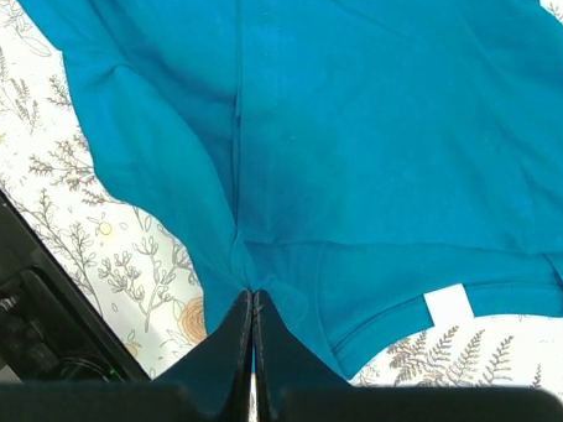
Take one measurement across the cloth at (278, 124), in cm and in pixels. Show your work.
Real size: about 27.6 cm
Edges: (113, 195), (544, 10)
Size in the image = sqrt((544 - 113)^2 + (195 - 10)^2) = 469 px
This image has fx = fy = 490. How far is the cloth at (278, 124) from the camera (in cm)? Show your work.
Depth = focal length * real size / size in the image = 490 * 27.6 / 469 = 28.8 cm
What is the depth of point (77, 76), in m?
0.284
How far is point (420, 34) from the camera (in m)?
0.277
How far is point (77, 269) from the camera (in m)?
0.345
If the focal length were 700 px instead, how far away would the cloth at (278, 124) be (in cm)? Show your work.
Depth = focal length * real size / size in the image = 700 * 27.6 / 469 = 41.2 cm
